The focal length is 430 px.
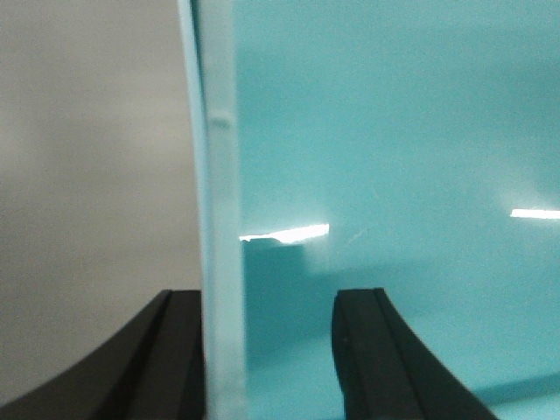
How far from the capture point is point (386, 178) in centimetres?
18.8

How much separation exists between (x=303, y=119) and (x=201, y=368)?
0.121 meters

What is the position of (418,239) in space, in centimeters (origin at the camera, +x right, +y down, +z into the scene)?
(6.6, 2.1, 19.1)

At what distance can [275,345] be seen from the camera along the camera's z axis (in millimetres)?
187

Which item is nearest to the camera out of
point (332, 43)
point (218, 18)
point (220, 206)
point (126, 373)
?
point (126, 373)

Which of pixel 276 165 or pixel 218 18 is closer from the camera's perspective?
pixel 218 18

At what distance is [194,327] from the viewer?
0.090 metres

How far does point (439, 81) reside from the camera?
189 millimetres

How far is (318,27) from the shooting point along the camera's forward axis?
0.184m

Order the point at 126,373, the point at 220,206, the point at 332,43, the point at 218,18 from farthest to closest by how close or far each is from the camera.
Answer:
1. the point at 332,43
2. the point at 220,206
3. the point at 218,18
4. the point at 126,373

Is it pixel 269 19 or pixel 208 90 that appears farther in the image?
pixel 269 19

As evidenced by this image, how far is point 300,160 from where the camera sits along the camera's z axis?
0.186 meters

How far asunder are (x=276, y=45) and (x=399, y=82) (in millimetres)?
55

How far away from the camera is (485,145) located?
194 mm

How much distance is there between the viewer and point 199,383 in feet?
0.292

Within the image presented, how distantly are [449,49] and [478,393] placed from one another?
156mm

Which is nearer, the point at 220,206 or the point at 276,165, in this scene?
the point at 220,206

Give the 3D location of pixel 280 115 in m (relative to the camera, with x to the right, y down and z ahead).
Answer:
(0.005, -0.032, 0.186)

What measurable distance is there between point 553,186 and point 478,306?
2.55 inches

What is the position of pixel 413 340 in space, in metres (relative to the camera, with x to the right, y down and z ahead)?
(0.029, 0.030, 0.088)

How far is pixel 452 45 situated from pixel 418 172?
0.189ft

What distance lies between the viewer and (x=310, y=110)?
18.5 cm

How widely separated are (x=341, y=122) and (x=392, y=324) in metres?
0.110
